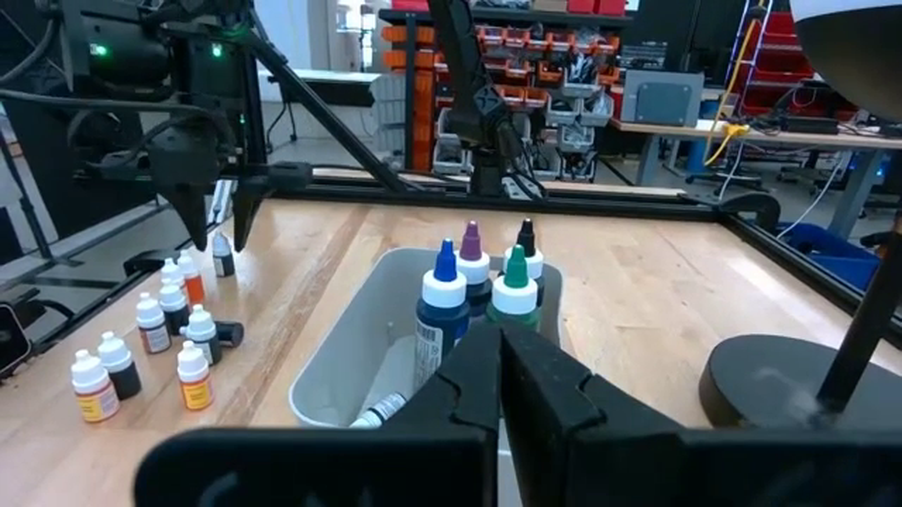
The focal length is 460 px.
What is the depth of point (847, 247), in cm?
230.3
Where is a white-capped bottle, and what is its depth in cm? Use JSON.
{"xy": [195, 382], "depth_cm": 29.5}
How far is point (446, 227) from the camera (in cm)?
63.1
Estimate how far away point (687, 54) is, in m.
3.459
